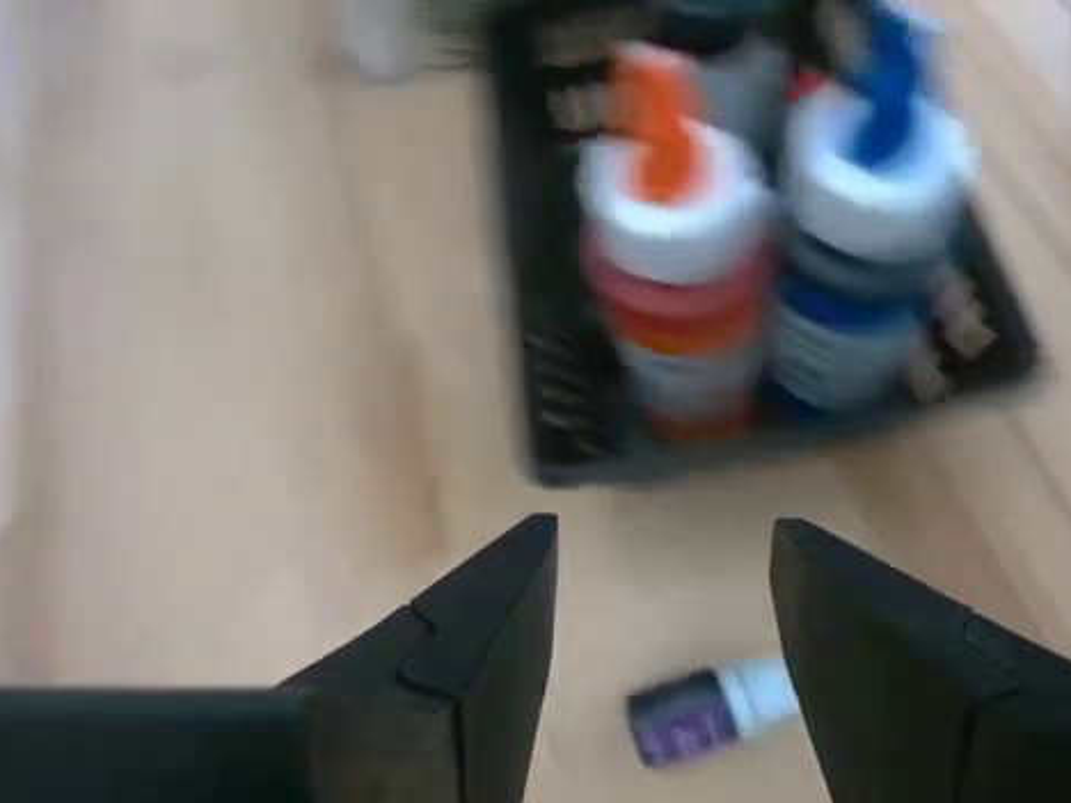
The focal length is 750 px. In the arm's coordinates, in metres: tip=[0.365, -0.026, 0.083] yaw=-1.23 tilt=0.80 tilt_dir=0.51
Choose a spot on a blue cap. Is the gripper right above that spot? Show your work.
Blue cap: at (886, 81)
Going straight down, the gripper lands at: (709, 635)
Error right in the picture ~ 0.036 m
Error up in the picture ~ 0.068 m
Picture right, in the arm's axes = (cos(yaw), sin(yaw)) = (cos(-1.23), sin(-1.23)) = (0.334, -0.942)
Picture up, in the arm's axes = (-sin(yaw), cos(yaw)) = (0.942, 0.334)
Move = error right * picture right + error up * picture up = 0.036 * (0.334, -0.942) + 0.068 * (0.942, 0.334) = (0.076, -0.011) m
New position = tip + move = (0.365, -0.026) + (0.076, -0.011) = (0.441, -0.037) m
Length of the move = sqrt(0.076**2 + (-0.011)**2) = 0.077 m
Lined up (within 0.02 m)? 0.077 >= 0.02, so no
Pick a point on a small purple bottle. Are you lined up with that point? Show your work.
Small purple bottle: at (710, 710)
Going straight down, the gripper lands at: (709, 635)
Error right in the picture ~ 0.001 m
Error up in the picture ~ -0.019 m
Picture right, in the arm's axes = (cos(yaw), sin(yaw)) = (cos(-1.23), sin(-1.23)) = (0.334, -0.942)
Picture up, in the arm's axes = (-sin(yaw), cos(yaw)) = (0.942, 0.334)
Move = error right * picture right + error up * picture up = 0.001 * (0.334, -0.942) + (-0.019) * (0.942, 0.334) = (-0.018, -0.007) m
New position = tip + move = (0.365, -0.026) + (-0.018, -0.007) = (0.347, -0.033) m
Length of the move = sqrt((-0.018)**2 + (-0.007)**2) = 0.019 m
Lined up (within 0.02 m)? 0.019 < 0.02, so yes
